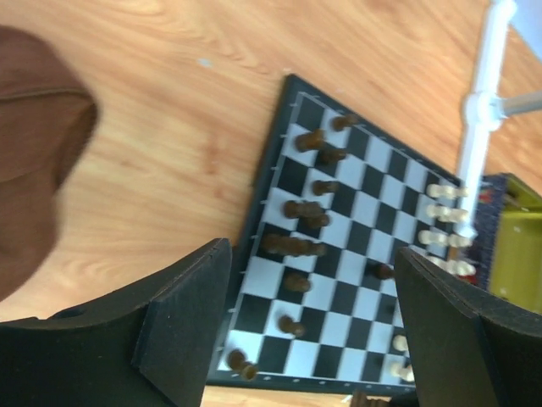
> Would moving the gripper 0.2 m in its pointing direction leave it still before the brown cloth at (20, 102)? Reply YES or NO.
NO
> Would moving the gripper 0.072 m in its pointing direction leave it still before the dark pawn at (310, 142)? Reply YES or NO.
YES
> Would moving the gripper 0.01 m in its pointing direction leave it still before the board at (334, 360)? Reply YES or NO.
YES
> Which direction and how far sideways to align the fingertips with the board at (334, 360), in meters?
right by 0.022 m
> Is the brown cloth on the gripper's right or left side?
left
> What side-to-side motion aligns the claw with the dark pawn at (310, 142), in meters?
left by 0.005 m
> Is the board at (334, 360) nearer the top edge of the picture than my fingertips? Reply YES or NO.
NO
